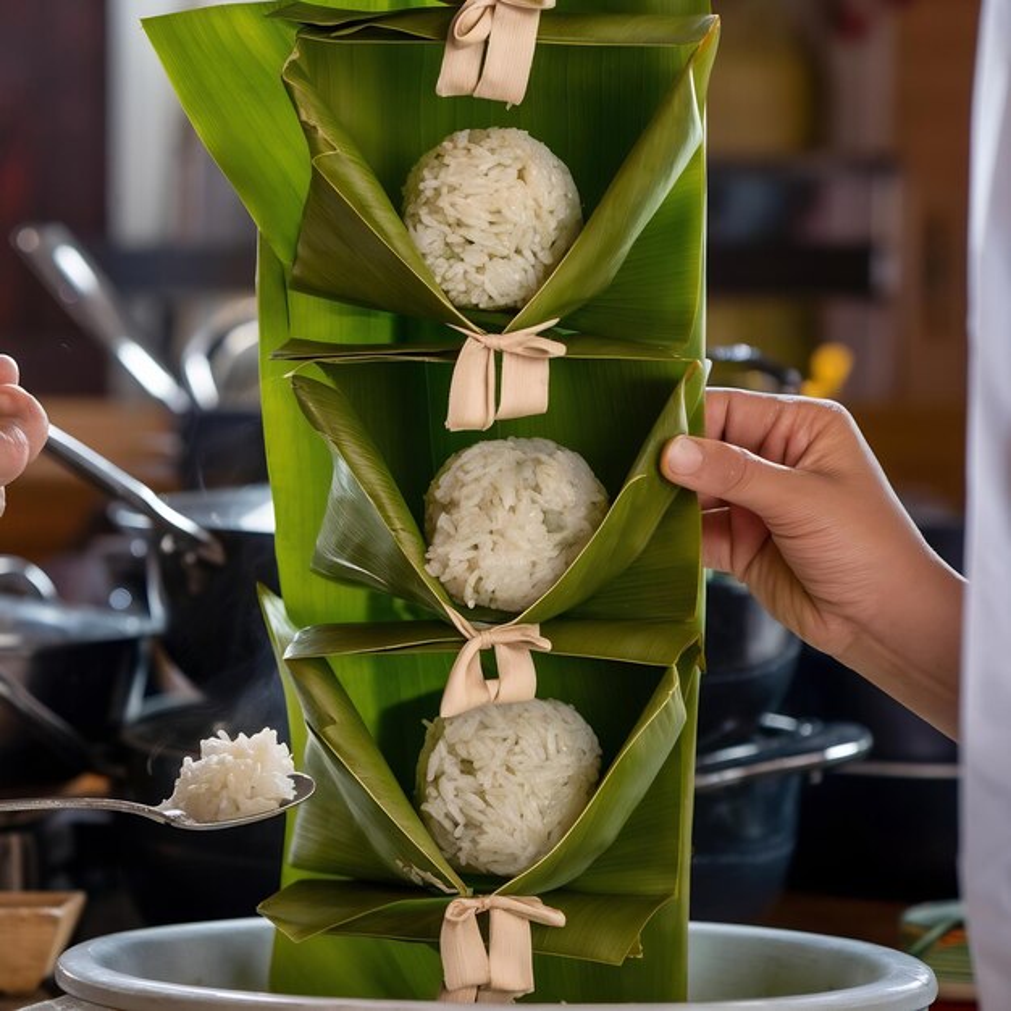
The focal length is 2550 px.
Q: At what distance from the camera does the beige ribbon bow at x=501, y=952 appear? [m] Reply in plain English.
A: The camera sees the beige ribbon bow at x=501, y=952 at a depth of 1.09 m.
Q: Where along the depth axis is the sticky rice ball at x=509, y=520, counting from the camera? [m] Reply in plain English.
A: In camera coordinates, the sticky rice ball at x=509, y=520 has a depth of 1.09 m.
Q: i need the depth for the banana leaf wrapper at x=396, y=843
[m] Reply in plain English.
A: From the viewpoint of this photo, the banana leaf wrapper at x=396, y=843 is 1.11 m away.
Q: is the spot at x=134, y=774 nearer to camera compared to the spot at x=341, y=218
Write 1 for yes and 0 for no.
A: 0
